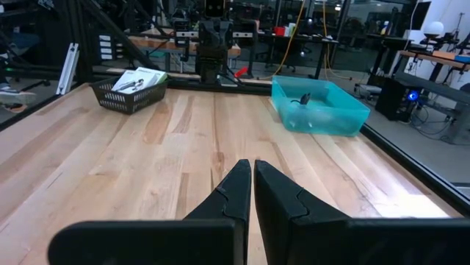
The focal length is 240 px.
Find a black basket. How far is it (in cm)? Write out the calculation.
Position in the image: (126, 103)
Edges: (95, 93), (161, 98)
Size in pixels = sqrt((161 - 95)**2 + (98 - 93)**2) = 66 px
True size ~ 14.7 cm
Distance = focal length * true size / size in pixels = 240 * 14.7 / 66 = 53.5 cm
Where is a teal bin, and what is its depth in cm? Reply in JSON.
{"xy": [333, 114], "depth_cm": 51.4}
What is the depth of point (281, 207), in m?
0.069
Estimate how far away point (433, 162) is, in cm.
216.7
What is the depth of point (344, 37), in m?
4.312
